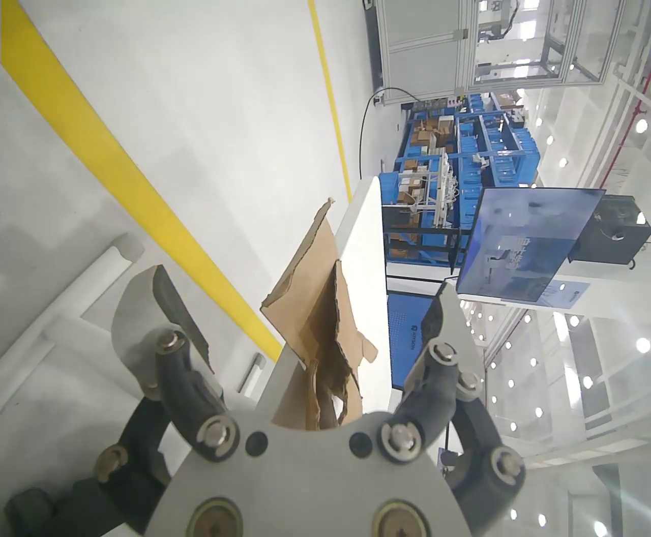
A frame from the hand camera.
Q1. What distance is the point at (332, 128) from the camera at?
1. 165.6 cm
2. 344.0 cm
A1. 1

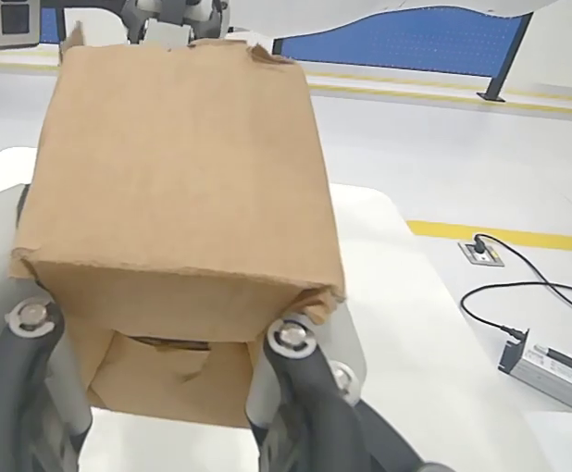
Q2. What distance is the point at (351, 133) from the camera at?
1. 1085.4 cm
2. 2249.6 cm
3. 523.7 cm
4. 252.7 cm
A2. 4

